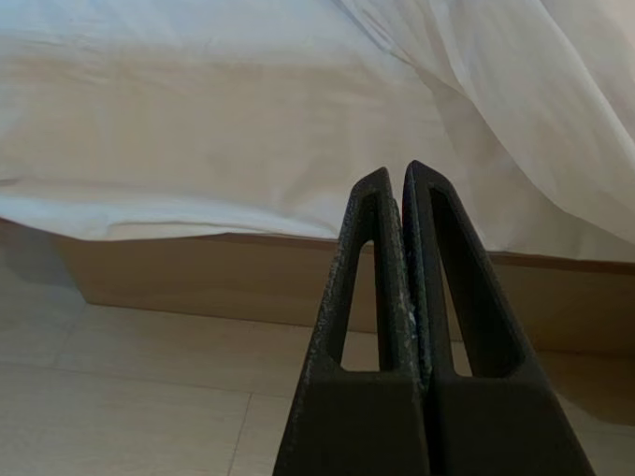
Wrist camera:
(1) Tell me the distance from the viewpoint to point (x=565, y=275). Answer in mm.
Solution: Point (x=565, y=275) appears at a camera distance of 805 mm.
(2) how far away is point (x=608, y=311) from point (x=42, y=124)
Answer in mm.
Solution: The 3D distance between point (x=42, y=124) and point (x=608, y=311) comes to 788 mm.
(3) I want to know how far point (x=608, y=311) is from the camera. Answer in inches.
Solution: From the lens, point (x=608, y=311) is about 33.4 in away.
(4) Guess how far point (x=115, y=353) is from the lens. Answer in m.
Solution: Seen from the camera, point (x=115, y=353) lies at a depth of 1.024 m.
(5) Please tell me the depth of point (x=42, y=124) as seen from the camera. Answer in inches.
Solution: Looking through the camera, point (x=42, y=124) is about 28.8 in away.
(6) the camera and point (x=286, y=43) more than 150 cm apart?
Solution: No.
